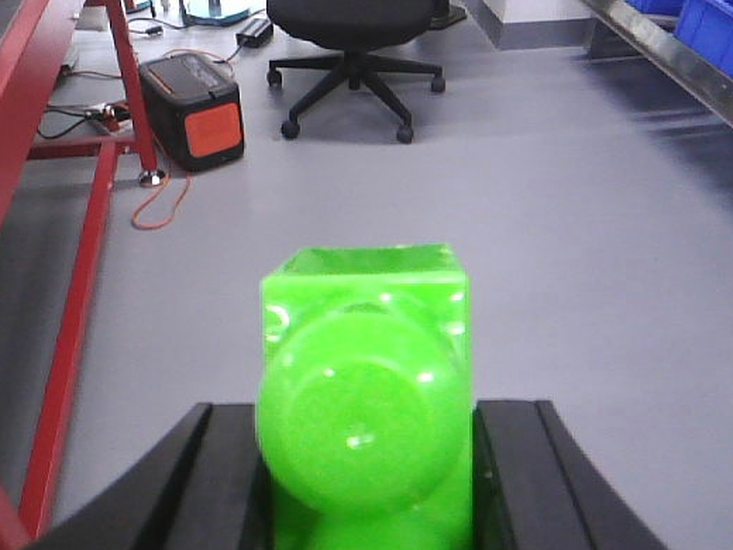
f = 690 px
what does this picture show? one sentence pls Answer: A wrist or gripper camera view of a shiny green object between dark fingers, with a grey floor, red frame and wheeled chair behind it.
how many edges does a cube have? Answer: A cube has 12 edges.
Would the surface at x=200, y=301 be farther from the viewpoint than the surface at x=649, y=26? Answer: Nope
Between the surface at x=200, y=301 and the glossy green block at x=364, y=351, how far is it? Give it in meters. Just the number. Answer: 1.6
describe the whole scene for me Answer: A glossy bright green object with a rounded front is between two dark gripper fingers at the bottom of the view. Behind it is a plain grey floor, with a red metal frame on the left and a black and orange box near it. A dark chair on a wheeled base is at the top, and some blue bins are in the upper right corner.
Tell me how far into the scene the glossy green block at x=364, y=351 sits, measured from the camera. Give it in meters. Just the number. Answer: 0.1
